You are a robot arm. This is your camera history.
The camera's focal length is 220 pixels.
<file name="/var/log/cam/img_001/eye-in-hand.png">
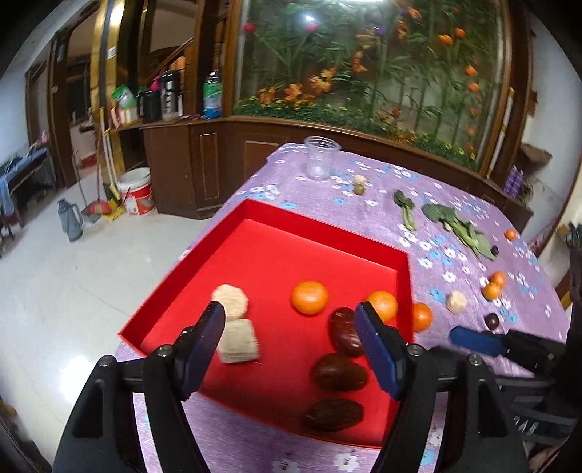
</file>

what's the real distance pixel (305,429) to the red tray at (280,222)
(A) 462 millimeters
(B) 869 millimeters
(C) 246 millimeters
(C) 246 millimeters
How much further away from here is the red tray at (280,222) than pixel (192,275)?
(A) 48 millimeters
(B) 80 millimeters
(B) 80 millimeters
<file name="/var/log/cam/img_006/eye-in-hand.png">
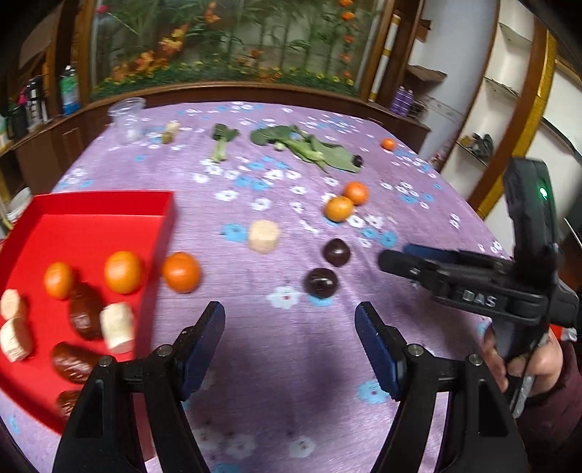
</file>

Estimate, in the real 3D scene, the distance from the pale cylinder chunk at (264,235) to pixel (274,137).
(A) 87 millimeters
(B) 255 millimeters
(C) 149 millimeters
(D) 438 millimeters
(B) 255 millimeters
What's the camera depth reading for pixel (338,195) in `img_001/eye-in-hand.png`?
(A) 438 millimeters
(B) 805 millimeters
(A) 438 millimeters
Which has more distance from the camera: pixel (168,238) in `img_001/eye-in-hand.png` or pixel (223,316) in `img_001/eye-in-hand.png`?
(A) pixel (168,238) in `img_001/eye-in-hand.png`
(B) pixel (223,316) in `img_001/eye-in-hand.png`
(A) pixel (168,238) in `img_001/eye-in-hand.png`
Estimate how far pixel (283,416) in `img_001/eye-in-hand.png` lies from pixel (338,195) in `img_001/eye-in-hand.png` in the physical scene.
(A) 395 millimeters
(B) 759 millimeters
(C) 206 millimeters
(A) 395 millimeters
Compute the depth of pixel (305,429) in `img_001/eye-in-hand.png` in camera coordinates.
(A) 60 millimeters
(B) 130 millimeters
(B) 130 millimeters
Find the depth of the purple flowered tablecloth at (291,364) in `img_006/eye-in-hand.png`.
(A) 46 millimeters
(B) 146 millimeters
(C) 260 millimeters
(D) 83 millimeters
(B) 146 millimeters
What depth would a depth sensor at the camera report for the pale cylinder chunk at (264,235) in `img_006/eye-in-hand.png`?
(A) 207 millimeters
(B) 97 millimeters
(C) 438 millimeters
(A) 207 millimeters
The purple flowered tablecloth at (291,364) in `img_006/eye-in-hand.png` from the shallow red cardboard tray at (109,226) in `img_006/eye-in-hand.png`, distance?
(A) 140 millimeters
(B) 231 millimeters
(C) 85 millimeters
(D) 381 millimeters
(B) 231 millimeters
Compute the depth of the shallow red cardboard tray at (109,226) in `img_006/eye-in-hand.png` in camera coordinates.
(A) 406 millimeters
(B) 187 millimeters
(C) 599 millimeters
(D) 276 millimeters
(B) 187 millimeters
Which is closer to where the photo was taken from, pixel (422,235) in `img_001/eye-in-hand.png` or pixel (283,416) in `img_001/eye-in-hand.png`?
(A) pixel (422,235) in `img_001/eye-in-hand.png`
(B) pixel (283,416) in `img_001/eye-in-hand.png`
(B) pixel (283,416) in `img_001/eye-in-hand.png`
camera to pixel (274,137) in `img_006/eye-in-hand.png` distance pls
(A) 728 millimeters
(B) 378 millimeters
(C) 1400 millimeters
(B) 378 millimeters
